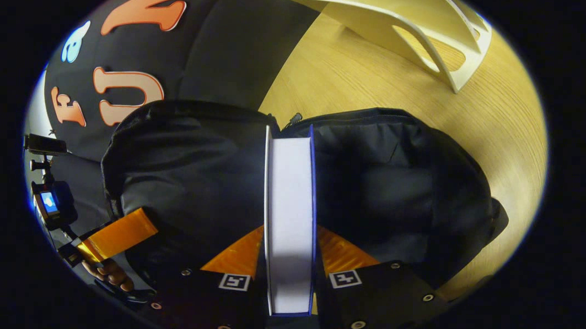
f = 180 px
Query: Roughly how far is pixel x=306, y=77 from pixel x=251, y=54 in the actual scene? (in cm) Tell me briefly.
Result: approx 23.5 cm
Query: Roughly how far is pixel x=241, y=275 from pixel x=188, y=54 in the actual scene? (in cm) Tell me briefly.
Result: approx 59.1 cm
Query: Roughly how far is pixel x=323, y=35 from pixel x=423, y=91 in the actual scene? (in cm) Tell me briefly.
Result: approx 32.9 cm
Query: Judging by depth only, is pixel x=188, y=54 nearer to the viewer than pixel x=295, y=184? (Y/N)
Result: N
Query: At what distance from the camera does pixel x=423, y=91 appear? (in cm) Tell me briefly.
Result: It's 14.9 cm away.
Query: Let me know the depth of pixel x=241, y=275. (in cm) Tell me briefly.
Result: About 6.6 cm.
Query: Depth to pixel x=251, y=54, please. (in cm) Tell me briefly.
Result: Around 44.6 cm.
Query: does the camera sit more than 77 cm from pixel x=323, y=35
(Y/N)
Result: N
